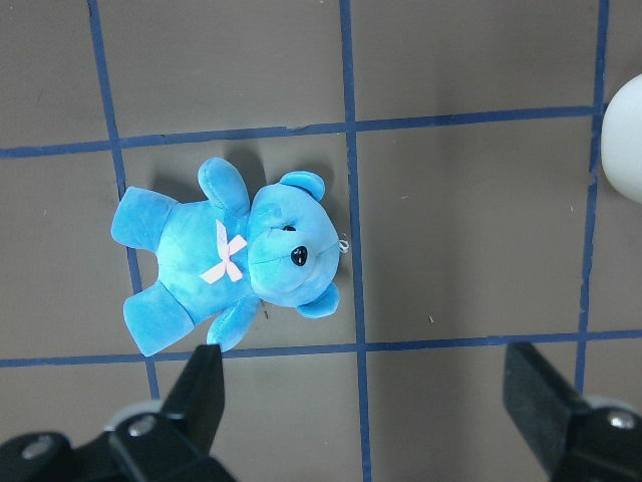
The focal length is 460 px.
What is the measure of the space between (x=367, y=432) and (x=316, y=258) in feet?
0.741

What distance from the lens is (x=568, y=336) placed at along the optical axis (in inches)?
19.16

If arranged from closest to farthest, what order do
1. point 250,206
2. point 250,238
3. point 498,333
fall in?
point 250,238, point 250,206, point 498,333

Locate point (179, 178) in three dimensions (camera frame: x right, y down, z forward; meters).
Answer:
(-0.149, -0.063, 0.471)

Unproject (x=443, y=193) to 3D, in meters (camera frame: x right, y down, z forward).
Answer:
(0.119, -0.047, 0.466)

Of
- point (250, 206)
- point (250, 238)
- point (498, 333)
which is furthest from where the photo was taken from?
point (498, 333)

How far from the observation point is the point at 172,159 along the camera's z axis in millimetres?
469

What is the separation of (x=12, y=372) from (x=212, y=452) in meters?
0.240

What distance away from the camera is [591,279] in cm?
47.5

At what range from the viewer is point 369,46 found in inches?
17.56

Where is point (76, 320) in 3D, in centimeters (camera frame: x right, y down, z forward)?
(-27.0, 8.7, 50.2)

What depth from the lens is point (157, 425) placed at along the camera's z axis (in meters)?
0.100

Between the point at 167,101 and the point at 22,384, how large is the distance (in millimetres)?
353

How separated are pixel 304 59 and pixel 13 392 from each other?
0.483 m

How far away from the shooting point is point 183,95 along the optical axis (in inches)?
18.06

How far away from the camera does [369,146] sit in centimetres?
46.1

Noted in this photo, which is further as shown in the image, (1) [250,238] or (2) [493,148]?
(2) [493,148]

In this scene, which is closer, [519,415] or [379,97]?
[519,415]

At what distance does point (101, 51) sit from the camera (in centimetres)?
45.4

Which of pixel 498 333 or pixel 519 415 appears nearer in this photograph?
pixel 519 415

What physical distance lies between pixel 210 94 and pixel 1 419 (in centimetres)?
43.5

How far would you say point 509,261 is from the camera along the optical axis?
47.5 cm

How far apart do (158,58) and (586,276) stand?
48.2 cm
